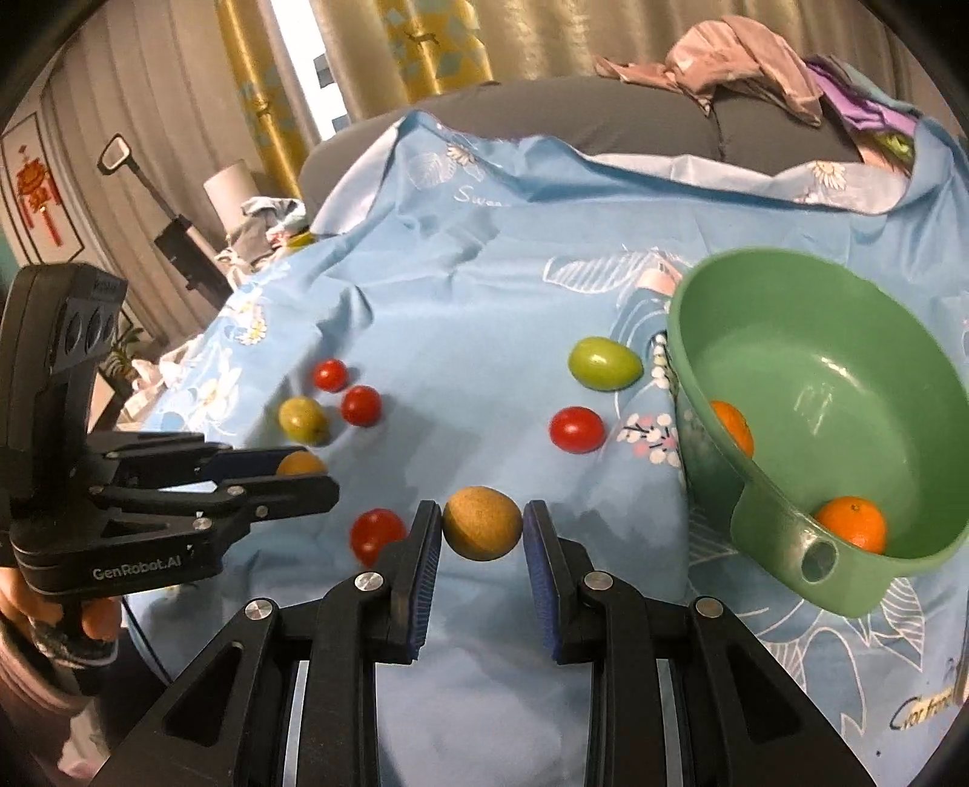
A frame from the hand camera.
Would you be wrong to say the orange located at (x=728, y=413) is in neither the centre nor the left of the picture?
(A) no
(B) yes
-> (A)
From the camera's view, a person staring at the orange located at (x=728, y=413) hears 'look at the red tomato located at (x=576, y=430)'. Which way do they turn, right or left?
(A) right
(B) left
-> (B)
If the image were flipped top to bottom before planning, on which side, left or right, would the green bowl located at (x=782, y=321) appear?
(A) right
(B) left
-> (A)
